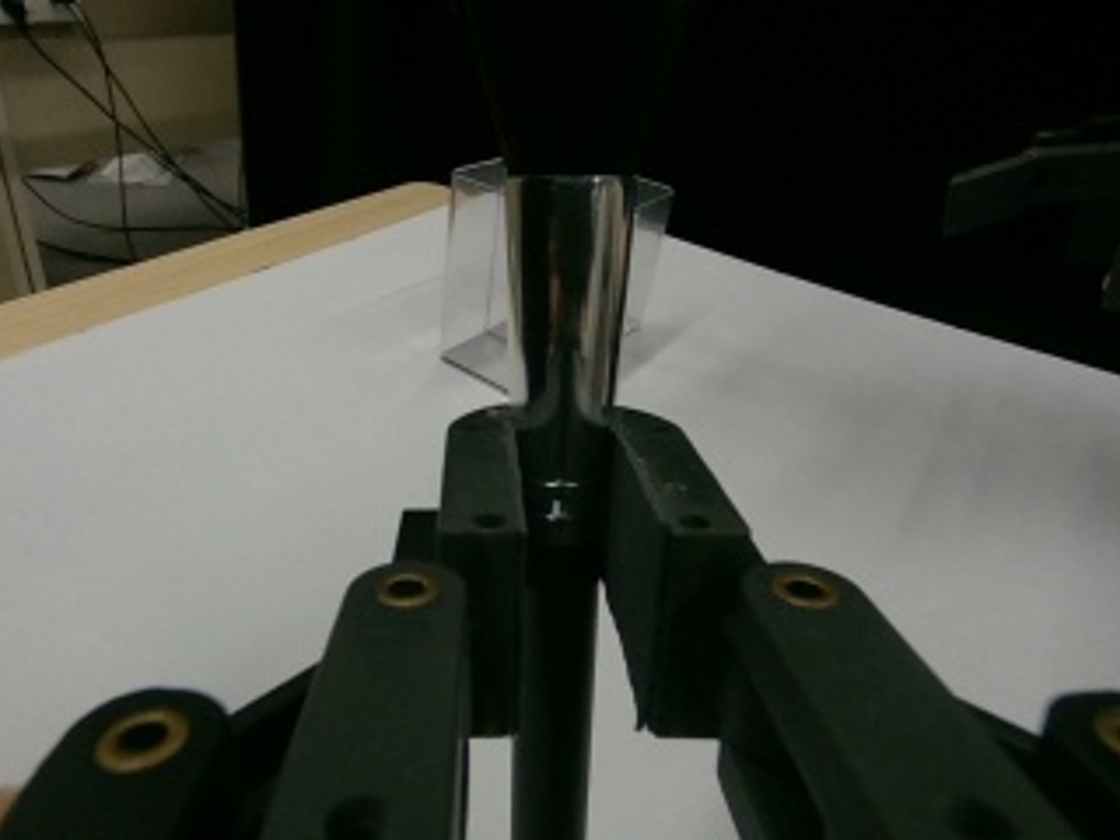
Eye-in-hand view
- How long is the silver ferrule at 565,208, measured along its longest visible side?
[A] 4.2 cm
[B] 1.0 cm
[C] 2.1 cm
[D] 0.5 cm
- A
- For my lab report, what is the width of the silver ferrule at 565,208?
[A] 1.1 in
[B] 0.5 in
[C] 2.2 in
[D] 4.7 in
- B
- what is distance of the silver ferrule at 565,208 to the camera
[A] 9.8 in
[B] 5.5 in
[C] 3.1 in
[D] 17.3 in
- C
